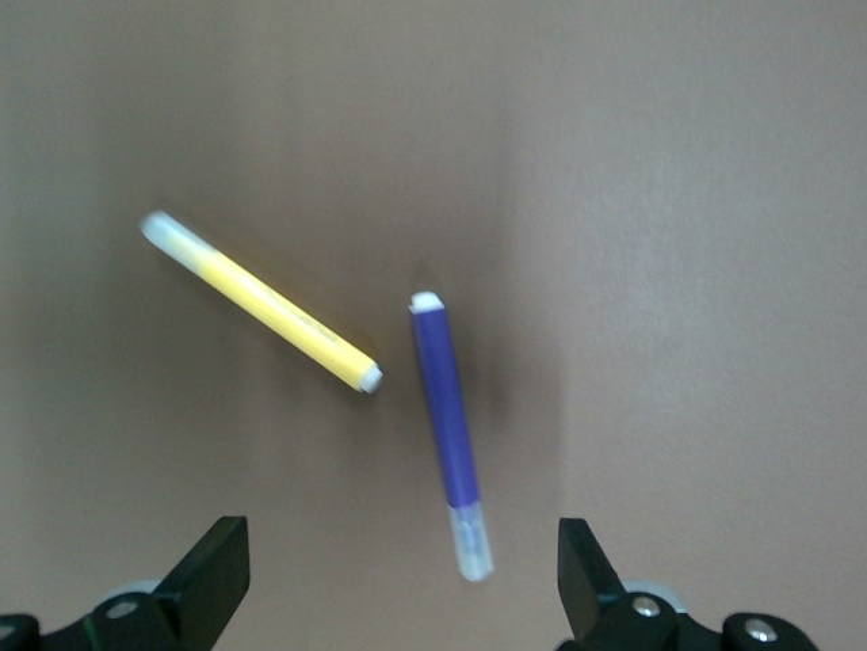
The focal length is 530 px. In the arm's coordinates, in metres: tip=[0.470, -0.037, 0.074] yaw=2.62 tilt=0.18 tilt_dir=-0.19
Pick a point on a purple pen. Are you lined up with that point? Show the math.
Purple pen: pixel (446, 423)
Spot straight below the gripper: (443, 444)
Offset right in the image ≈ 0.001 m
Offset up in the image ≈ 0.010 m
Image right, in the arm's axes = (cos(yaw), sin(yaw)) = (cos(2.62), sin(2.62)) = (-0.867, 0.498)
Image up, in the arm's axes = (-sin(yaw), cos(yaw)) = (-0.498, -0.867)
Move = offset right · image right + offset up · image up = 0.001 · (-0.867, 0.498) + 0.010 · (-0.498, -0.867) = (-0.006, -0.008) m
Goal = tip + move = (0.470, -0.037) + (-0.006, -0.008) = (0.464, -0.045) m
Distance to move = √((-0.006)² + (-0.008)²) = 0.010 m
Lined up (within 0.02 m)? 0.010 < 0.02, so yes
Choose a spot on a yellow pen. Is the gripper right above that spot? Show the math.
Yellow pen: pixel (262, 301)
Spot straight below the gripper: (443, 444)
Offset right in the image ≈ -0.084 m
Offset up in the image ≈ 0.065 m
Image right, in the arm's axes = (cos(yaw), sin(yaw)) = (cos(2.62), sin(2.62)) = (-0.867, 0.498)
Image up, in the arm's axes = (-sin(yaw), cos(yaw)) = (-0.498, -0.867)
Move = offset right · image right + offset up · image up = -0.084 · (-0.867, 0.498) + 0.065 · (-0.498, -0.867) = (0.040, -0.098) m
Goal = tip + move = (0.470, -0.037) + (0.040, -0.098) = (0.510, -0.135) m
Distance to move = √(0.040² + (-0.098)²) = 0.106 m
Lined up (within 0.02 m)? 0.106 ≥ 0.02, so no
